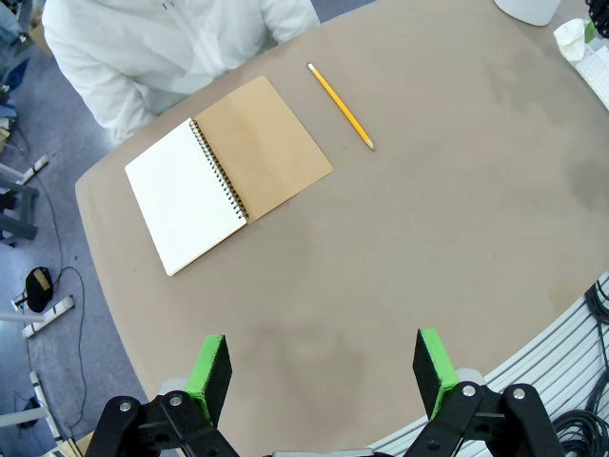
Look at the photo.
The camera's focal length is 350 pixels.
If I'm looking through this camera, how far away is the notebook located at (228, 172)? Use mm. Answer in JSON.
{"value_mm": 490}
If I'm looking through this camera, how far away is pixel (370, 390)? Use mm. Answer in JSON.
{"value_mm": 405}
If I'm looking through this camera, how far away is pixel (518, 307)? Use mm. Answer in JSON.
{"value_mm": 392}
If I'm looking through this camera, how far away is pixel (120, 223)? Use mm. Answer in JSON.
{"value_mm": 511}
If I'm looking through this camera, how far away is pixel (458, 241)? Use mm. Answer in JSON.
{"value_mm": 423}
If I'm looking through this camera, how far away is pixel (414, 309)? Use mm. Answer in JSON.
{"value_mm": 416}
